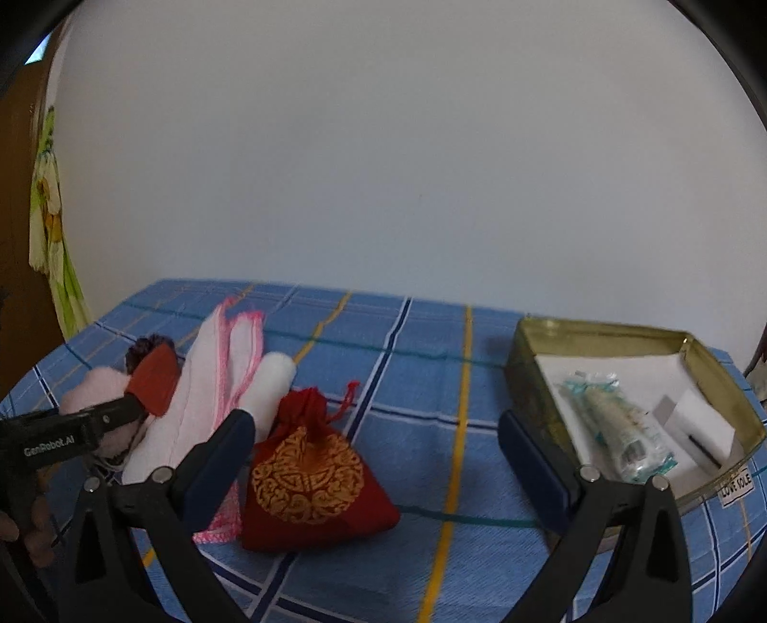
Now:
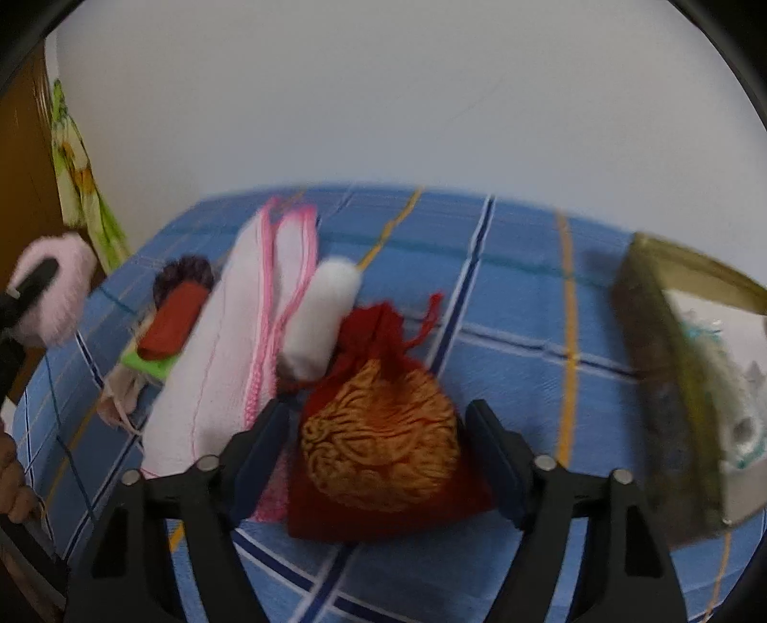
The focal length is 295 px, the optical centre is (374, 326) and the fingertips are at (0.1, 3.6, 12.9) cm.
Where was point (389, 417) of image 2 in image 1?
[313, 464]
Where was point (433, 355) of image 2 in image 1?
[349, 427]
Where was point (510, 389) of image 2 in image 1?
[408, 449]
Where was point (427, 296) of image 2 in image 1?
[346, 383]
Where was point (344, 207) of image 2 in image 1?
[285, 305]
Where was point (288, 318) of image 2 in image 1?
[240, 395]
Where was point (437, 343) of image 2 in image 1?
[352, 418]
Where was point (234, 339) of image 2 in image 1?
[198, 408]
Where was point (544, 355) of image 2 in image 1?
[438, 423]
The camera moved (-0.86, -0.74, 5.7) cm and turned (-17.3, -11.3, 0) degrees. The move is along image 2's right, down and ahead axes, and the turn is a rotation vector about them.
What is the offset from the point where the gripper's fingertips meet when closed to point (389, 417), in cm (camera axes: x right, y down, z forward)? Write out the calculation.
Same point in image 1: (313, 464)
Lens distortion: too large to triangulate
Depth ~ 10.6 cm
Right of the camera = (x - centre x) * depth / focal length = (389 - 374) * 10.6 / 295 = 0.5 cm
Down from the camera = (y - centre y) * depth / focal length = (417 - 326) * 10.6 / 295 = 3.3 cm
Offset = (right, down, depth) - fingertips = (0.5, 3.3, 10.6) - (0.1, 3.6, 12.9) = (0.4, -0.3, -2.3) cm
Would closing now pinch that exact spot? yes
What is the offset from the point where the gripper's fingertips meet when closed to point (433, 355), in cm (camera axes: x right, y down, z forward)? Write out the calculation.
Same point in image 1: (349, 427)
Lens distortion: too large to triangulate
Depth ~ 15.7 cm
Right of the camera = (x - centre x) * depth / focal length = (433 - 374) * 15.7 / 295 = 3.1 cm
Down from the camera = (y - centre y) * depth / focal length = (355 - 326) * 15.7 / 295 = 1.5 cm
Offset = (right, down, depth) - fingertips = (3.1, 1.5, 15.7) - (0.1, 3.6, 12.9) = (3.0, -2.1, 2.8) cm
Would closing now pinch that exact spot? no
